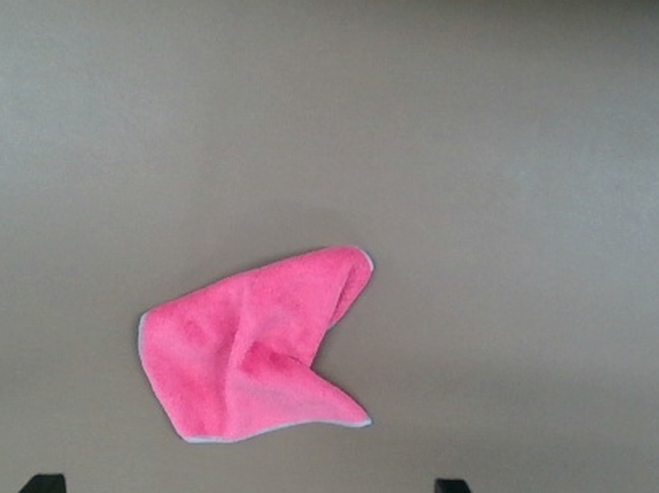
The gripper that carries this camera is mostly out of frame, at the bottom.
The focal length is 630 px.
The towel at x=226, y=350 lies roughly 16 inches from the fingertips.
